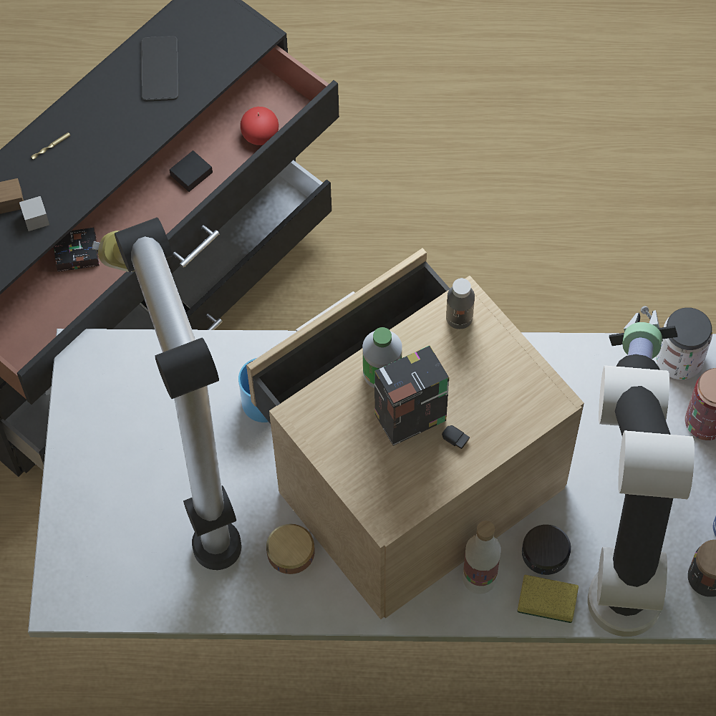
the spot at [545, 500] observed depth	3.51 m
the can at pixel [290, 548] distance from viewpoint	3.45 m
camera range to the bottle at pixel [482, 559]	3.31 m
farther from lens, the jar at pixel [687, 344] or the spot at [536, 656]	The spot at [536, 656]
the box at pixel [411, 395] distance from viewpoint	3.06 m
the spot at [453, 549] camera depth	3.37 m
